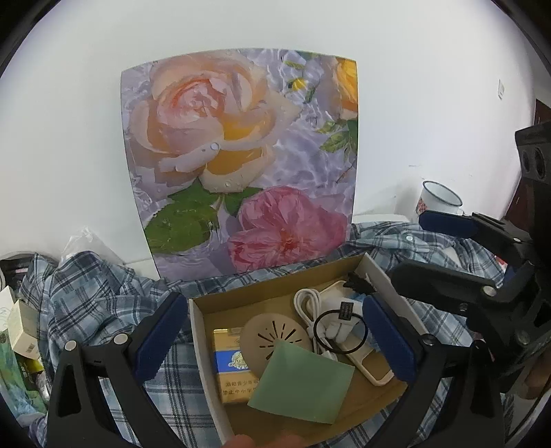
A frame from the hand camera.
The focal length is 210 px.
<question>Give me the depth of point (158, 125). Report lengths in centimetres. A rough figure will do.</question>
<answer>18 cm or so.</answer>
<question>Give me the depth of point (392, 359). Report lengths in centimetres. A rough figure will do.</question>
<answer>6 cm or so.</answer>
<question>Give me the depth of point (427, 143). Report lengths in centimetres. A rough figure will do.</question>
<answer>37 cm or so.</answer>
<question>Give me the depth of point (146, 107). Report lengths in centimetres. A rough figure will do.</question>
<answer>17 cm or so.</answer>
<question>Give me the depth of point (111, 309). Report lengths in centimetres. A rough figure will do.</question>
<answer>19 cm or so.</answer>
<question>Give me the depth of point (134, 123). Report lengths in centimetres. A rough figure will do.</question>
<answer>17 cm or so.</answer>
